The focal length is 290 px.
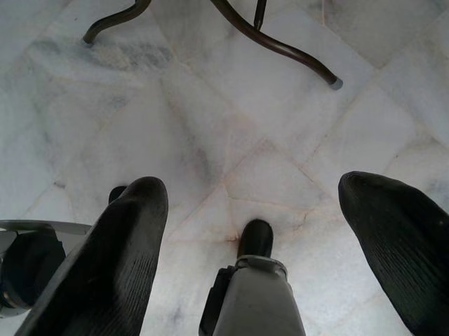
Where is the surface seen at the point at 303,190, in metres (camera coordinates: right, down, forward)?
(0.176, 0.053, 0.639)

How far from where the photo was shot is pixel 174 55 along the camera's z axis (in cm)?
70.3

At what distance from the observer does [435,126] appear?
633 millimetres

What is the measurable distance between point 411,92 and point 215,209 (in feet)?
1.721

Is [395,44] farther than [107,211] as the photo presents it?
Yes

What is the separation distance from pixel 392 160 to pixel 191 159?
45.5 centimetres

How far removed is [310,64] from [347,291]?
49.3 centimetres

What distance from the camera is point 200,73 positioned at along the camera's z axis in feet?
2.272

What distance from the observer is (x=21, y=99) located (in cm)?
73.5

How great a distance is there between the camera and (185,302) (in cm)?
63.9

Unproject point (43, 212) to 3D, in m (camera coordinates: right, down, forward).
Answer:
(-0.446, 0.113, 0.695)

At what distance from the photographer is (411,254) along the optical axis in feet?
0.215

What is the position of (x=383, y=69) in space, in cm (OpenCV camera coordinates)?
(37.1, -22.8, 66.0)

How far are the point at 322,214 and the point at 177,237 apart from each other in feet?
1.092

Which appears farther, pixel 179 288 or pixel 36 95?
pixel 36 95

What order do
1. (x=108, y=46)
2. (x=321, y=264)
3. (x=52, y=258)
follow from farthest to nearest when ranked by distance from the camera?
(x=108, y=46) > (x=321, y=264) > (x=52, y=258)

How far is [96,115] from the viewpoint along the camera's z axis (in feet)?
2.316

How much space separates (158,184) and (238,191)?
0.558 metres

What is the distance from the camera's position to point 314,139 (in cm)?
65.1

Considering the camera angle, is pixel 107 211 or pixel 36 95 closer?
pixel 107 211

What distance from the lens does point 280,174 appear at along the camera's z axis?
649mm

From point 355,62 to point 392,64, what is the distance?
87 millimetres

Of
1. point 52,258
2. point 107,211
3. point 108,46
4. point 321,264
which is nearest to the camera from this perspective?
point 107,211
